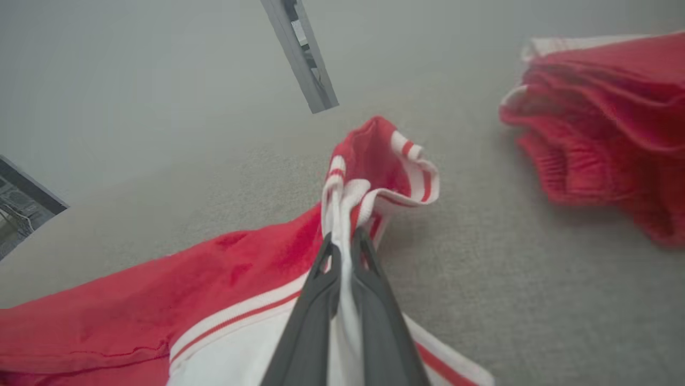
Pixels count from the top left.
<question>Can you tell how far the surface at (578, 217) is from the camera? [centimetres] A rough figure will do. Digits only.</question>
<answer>14</answer>
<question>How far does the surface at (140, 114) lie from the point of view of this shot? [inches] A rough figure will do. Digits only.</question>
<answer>27</answer>
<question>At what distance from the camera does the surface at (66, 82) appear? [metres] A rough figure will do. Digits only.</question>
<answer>0.64</answer>
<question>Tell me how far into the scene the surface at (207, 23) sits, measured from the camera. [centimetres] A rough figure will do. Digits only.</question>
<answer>55</answer>
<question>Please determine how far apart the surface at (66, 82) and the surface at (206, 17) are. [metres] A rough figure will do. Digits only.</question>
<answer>0.44</answer>
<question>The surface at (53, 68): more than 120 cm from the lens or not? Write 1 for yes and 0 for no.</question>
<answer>0</answer>
